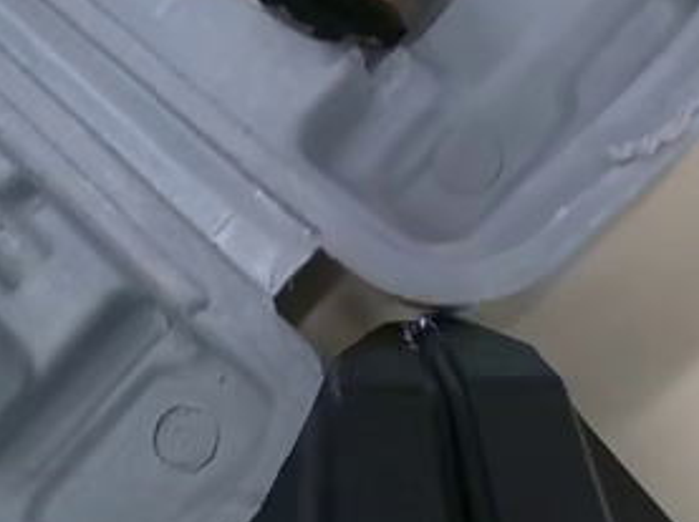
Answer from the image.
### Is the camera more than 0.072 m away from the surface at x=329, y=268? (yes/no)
Yes.

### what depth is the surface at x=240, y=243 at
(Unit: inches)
Approx. 4.3 in.

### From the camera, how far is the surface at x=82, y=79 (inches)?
Approx. 4.7 in.

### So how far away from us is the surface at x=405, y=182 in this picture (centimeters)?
Approx. 11.5 cm.

